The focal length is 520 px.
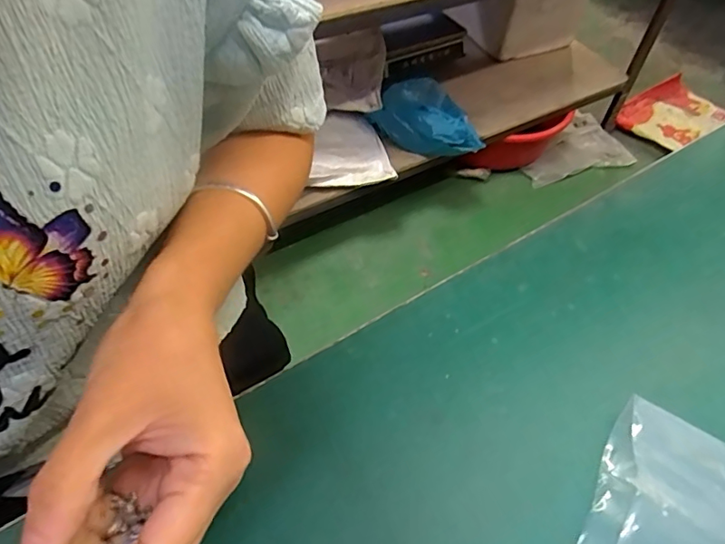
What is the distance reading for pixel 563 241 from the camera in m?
0.36

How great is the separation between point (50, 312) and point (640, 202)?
392 millimetres

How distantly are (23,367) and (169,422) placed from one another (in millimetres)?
97

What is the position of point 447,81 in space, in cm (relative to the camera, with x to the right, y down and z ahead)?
(24.4, -54.6, 147.2)

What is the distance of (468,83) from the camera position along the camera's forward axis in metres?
1.49

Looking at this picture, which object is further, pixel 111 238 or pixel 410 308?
pixel 410 308

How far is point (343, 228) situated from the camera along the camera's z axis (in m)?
1.34

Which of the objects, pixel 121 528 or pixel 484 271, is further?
pixel 484 271

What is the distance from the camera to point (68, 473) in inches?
6.56

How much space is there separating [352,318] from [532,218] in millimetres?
606

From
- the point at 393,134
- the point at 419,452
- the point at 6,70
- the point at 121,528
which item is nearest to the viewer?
the point at 6,70

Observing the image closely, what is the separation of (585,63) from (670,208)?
1375 mm

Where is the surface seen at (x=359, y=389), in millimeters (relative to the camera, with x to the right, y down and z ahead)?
(-1, 65, 284)

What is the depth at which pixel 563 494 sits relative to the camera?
25.8 cm

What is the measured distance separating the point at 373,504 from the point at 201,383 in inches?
4.33

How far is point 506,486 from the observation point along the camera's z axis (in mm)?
259

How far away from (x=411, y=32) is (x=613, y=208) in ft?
4.02

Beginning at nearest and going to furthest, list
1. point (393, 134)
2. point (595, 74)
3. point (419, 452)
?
1. point (419, 452)
2. point (393, 134)
3. point (595, 74)

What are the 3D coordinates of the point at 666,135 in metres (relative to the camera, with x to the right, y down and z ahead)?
(0.995, -0.445, 1.662)

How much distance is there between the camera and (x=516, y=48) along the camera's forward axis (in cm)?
149.3

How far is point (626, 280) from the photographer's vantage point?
0.35 m

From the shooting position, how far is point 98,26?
7.28 inches

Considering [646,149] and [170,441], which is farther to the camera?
[646,149]
